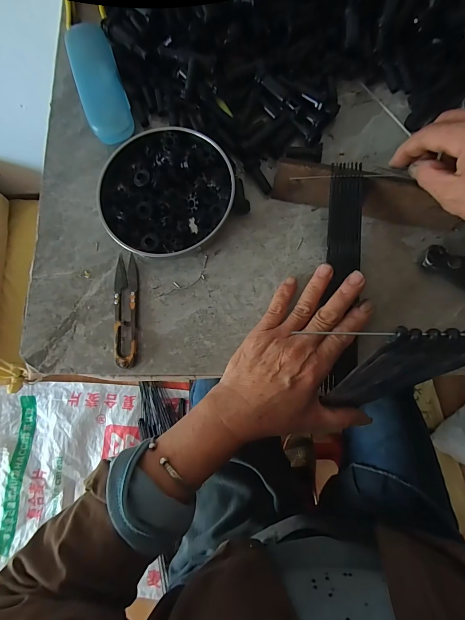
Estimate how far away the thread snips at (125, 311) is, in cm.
31.6
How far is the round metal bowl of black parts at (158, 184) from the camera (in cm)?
32.5
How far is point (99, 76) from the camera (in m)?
0.337
